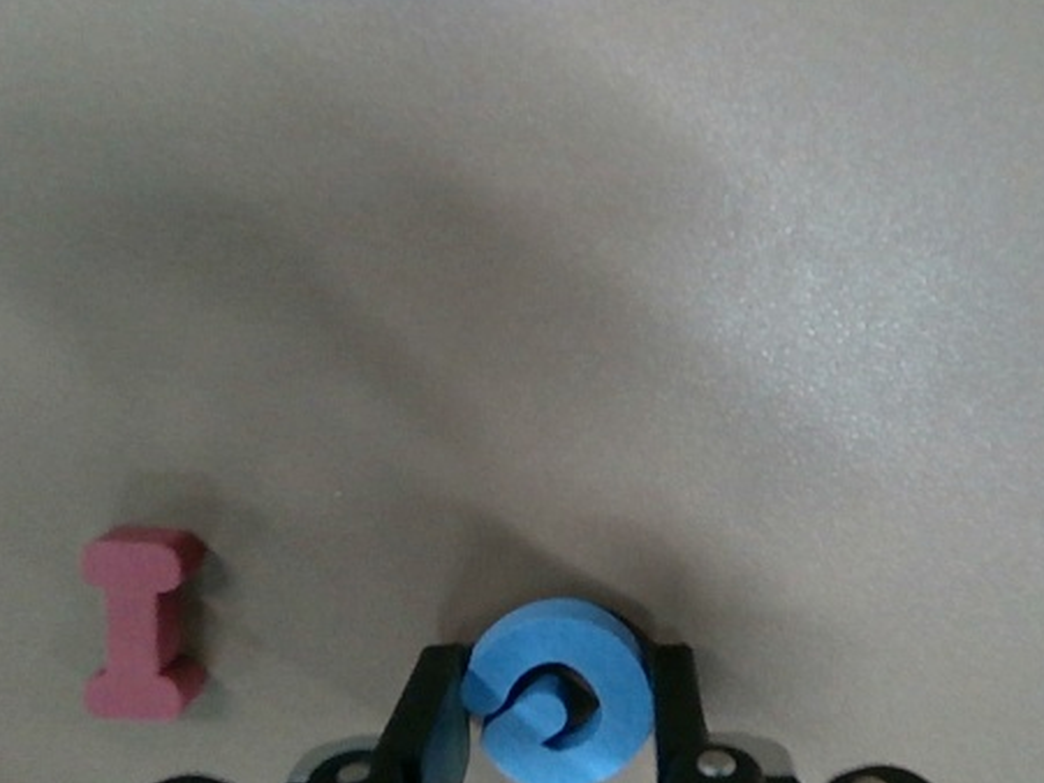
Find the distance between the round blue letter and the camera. 0.144 meters.
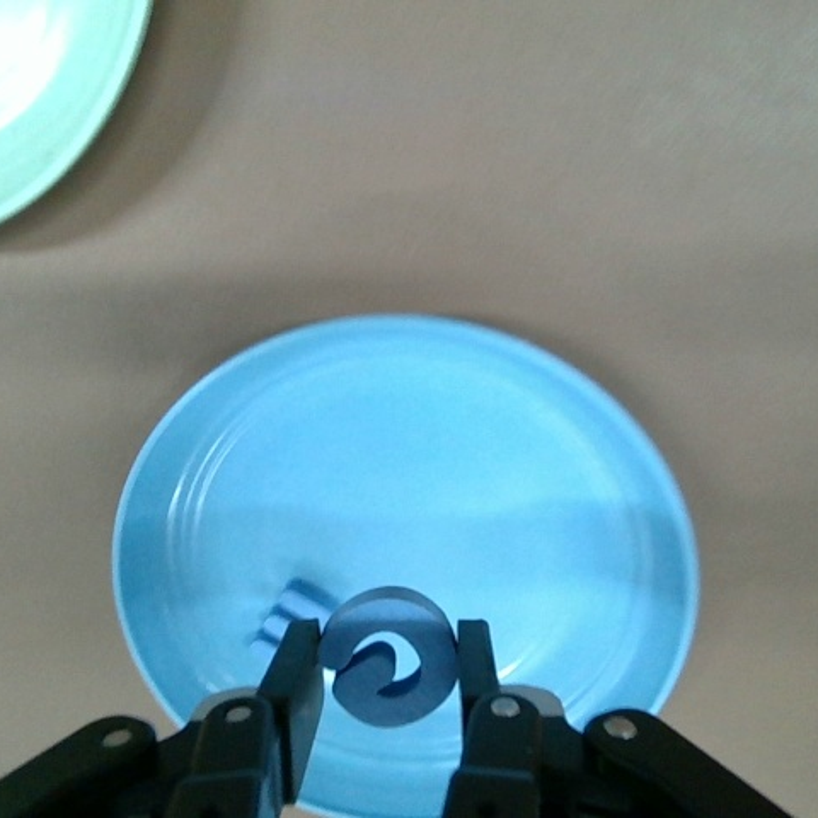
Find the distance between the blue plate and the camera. 0.229 meters.
